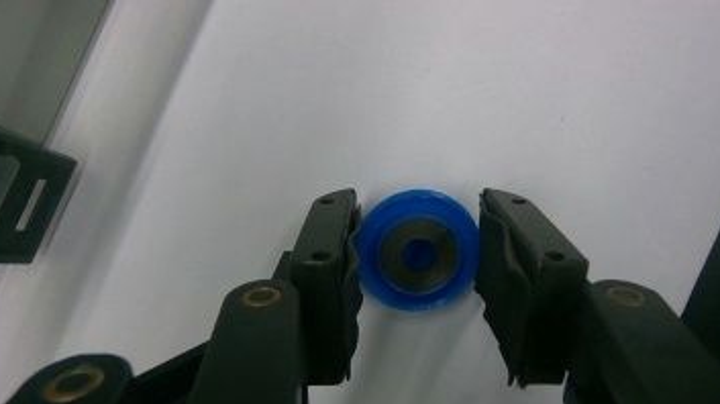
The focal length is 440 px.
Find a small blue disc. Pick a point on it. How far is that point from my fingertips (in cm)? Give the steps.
Where the fingertips would meet: at (429, 252), depth ≈ 11.2 cm
Small blue disc: at (417, 241), depth ≈ 9.7 cm
Forward = object depth - fingertip depth = 9.7 - 11.2 = -1.5 cm
Right of the fingertips ≈ -0.4 cm
Down from the fingertips ≈ -0.3 cm
Straight-line distance = √(forward² + right² + down²) = √((-1.5)² + (-0.4)² + (-0.3)²) = 1.6 cm
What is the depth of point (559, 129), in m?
0.113
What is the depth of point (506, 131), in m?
0.112
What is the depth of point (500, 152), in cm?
11.2
